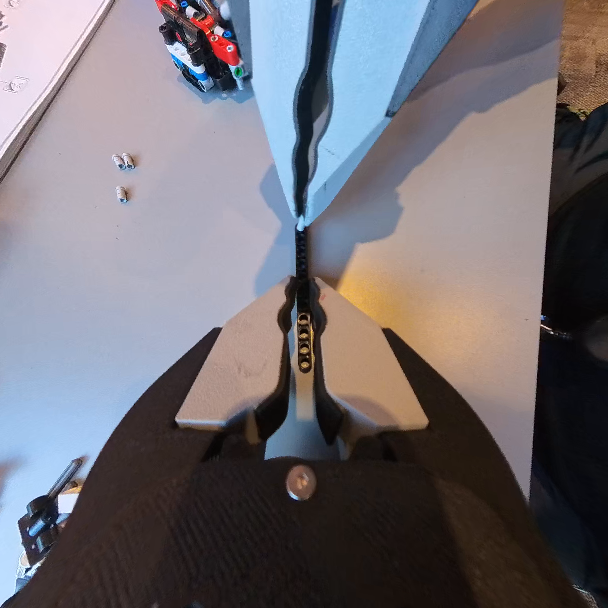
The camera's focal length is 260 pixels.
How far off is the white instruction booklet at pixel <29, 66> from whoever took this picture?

Approximately 211 mm.

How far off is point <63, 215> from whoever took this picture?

Approximately 178 mm.

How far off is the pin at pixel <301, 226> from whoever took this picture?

Approximately 156 mm.

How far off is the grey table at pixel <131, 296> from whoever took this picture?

Approximately 161 mm.

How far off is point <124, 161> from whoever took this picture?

Approximately 179 mm.

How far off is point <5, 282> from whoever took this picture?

Approximately 169 mm.

